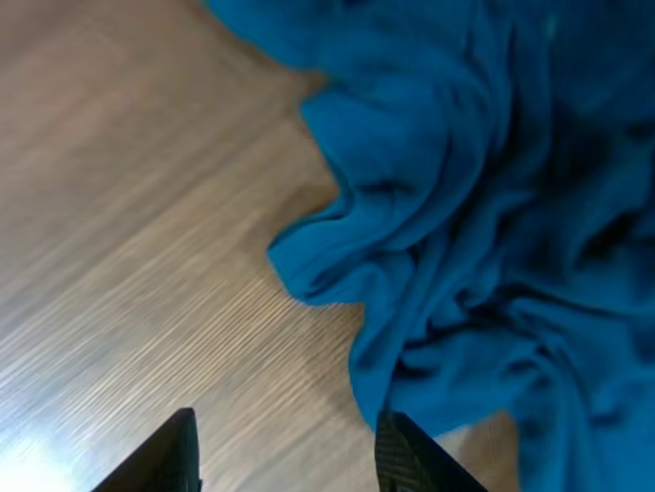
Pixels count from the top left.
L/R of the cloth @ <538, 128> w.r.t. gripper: right
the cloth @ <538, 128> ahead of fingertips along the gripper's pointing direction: 8 in
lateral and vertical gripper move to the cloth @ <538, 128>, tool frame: right 5 in; up 1 in
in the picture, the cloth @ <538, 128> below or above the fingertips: above
